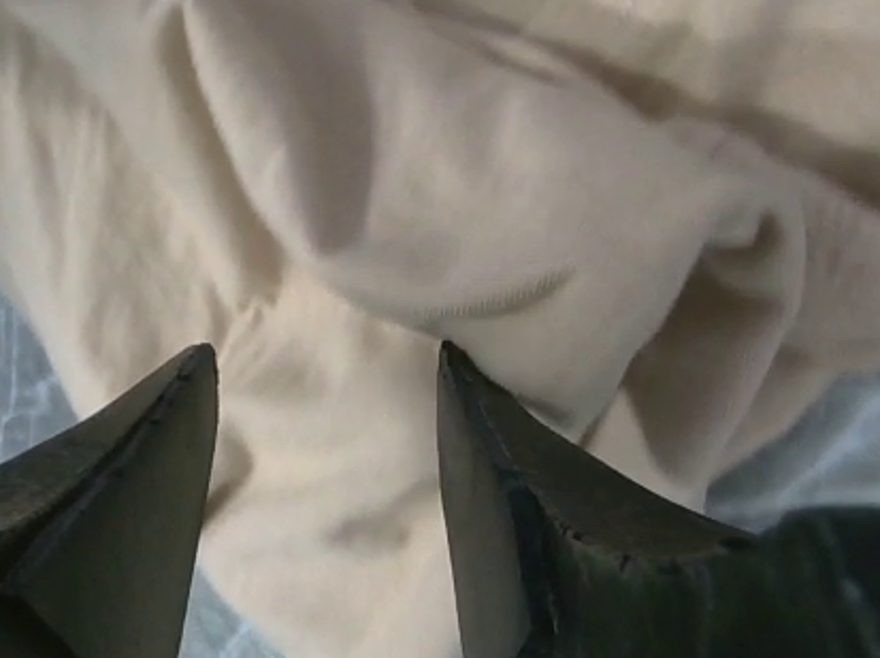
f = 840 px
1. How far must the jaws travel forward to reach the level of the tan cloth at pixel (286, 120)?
Approximately 1.3 inches
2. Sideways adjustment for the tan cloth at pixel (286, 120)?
Left by 0.3 inches
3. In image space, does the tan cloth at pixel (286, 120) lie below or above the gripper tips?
Above
